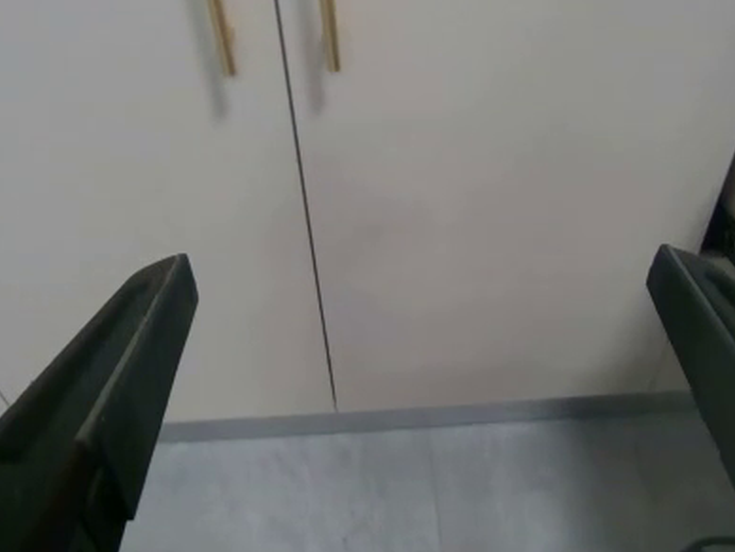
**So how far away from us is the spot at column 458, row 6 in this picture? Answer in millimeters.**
Close to 477 mm.

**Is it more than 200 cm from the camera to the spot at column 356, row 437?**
no

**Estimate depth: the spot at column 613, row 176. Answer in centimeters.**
It's 58.3 cm away.

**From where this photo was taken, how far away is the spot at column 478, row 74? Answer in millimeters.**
The spot at column 478, row 74 sits about 513 mm away.

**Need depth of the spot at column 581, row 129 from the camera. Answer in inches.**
It's about 21.6 in away.

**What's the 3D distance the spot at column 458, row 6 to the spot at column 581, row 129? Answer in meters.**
Approximately 0.161 m.

